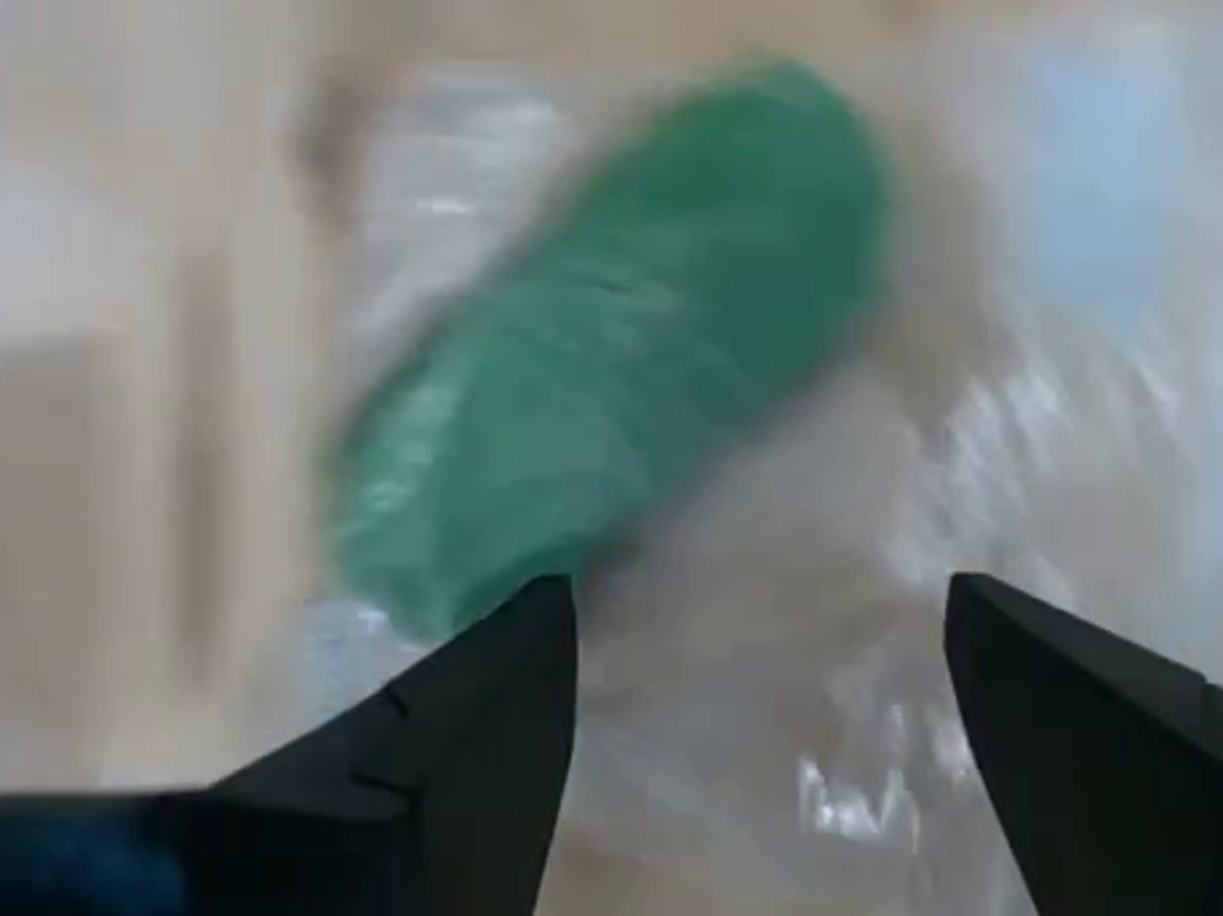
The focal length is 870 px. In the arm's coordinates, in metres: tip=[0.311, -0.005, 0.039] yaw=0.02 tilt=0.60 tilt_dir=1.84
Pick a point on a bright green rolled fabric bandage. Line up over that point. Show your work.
Bright green rolled fabric bandage: at (610, 348)
Going straight down, the gripper lands at: (792, 641)
Gap right in the picture ≈ -0.027 m
Gap up in the picture ≈ 0.046 m
Picture right, in the arm's axes = (cos(yaw), sin(yaw)) = (cos(0.02), sin(0.02)) = (1.000, 0.020)
Picture up, in the arm's axes = (-sin(yaw), cos(yaw)) = (-0.020, 1.000)
Move = gap right × picture right + gap up × picture up = -0.027 × (1.000, 0.020) + 0.046 × (-0.020, 1.000) = (-0.028, 0.045) m
Target = tip + move = (0.311, -0.005) + (-0.028, 0.045) = (0.283, 0.040) m
Distance to move = √((-0.028)² + 0.045²) = 0.053 m
Lined up to begin with (within 0.02 m)? 0.053 ≥ 0.02, so no
